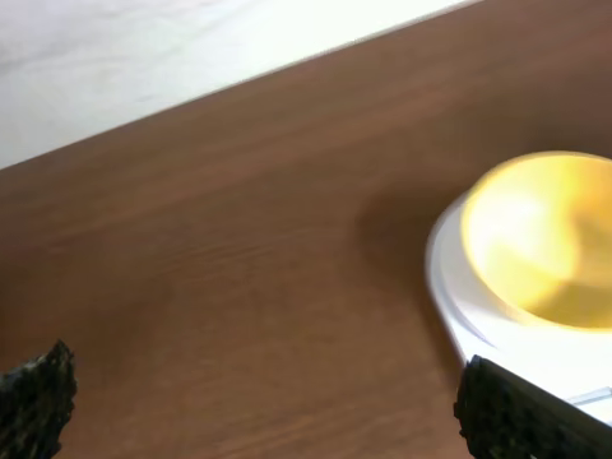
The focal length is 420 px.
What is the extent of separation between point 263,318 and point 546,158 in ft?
0.789

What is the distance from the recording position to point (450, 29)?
0.489m

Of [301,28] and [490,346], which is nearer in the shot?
[490,346]

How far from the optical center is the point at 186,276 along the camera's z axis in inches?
15.36

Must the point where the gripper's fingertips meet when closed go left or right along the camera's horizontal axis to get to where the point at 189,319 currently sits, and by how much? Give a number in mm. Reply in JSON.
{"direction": "left", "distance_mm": 97}

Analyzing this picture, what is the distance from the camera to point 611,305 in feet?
0.885

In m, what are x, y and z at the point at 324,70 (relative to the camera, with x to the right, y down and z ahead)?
(0.021, -0.189, 0.496)

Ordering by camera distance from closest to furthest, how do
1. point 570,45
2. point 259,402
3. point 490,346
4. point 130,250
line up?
point 490,346 → point 259,402 → point 130,250 → point 570,45

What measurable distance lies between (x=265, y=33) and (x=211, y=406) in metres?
0.391

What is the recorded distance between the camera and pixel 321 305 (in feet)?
1.154

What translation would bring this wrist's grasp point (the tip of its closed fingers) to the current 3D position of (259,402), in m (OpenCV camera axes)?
(-0.028, 0.101, 0.226)

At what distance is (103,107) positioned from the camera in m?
0.485

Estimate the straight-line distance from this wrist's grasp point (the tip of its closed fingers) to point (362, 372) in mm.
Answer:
242

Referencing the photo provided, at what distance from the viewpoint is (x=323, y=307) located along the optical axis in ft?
1.149

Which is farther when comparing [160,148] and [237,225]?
[160,148]

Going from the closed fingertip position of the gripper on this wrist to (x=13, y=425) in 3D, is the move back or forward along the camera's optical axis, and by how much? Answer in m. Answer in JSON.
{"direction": "back", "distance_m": 0.025}

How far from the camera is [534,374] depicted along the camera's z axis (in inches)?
10.93

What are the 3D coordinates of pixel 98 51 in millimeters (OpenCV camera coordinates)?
(-224, -193, 429)

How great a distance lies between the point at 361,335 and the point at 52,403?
0.273 m

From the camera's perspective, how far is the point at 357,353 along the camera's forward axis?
0.327m

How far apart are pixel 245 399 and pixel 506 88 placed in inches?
15.26

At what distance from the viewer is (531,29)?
0.466m

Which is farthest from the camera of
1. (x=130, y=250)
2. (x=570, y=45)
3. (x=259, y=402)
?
(x=570, y=45)

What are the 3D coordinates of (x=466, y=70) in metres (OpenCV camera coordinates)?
(0.169, -0.169, 0.454)

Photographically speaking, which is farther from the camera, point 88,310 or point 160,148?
point 160,148

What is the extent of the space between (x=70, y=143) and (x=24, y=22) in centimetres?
16.1

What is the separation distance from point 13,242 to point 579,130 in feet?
1.969
